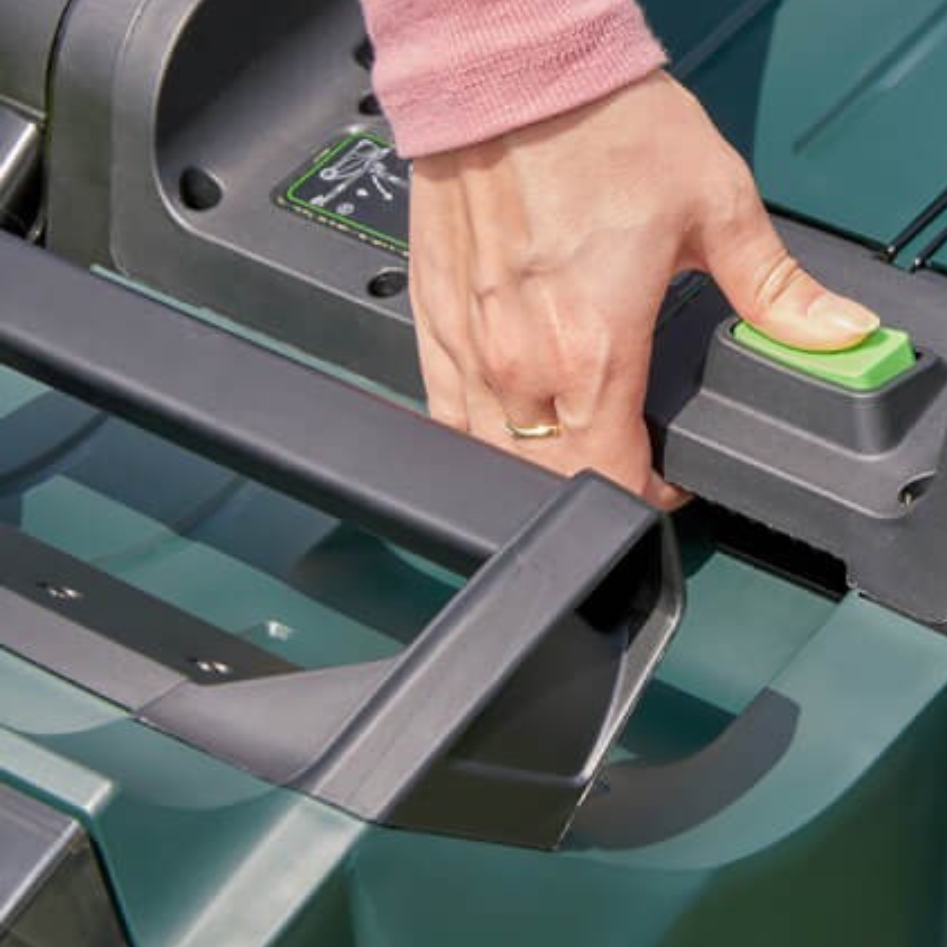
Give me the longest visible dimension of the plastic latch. 2 inches
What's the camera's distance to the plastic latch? 35 inches
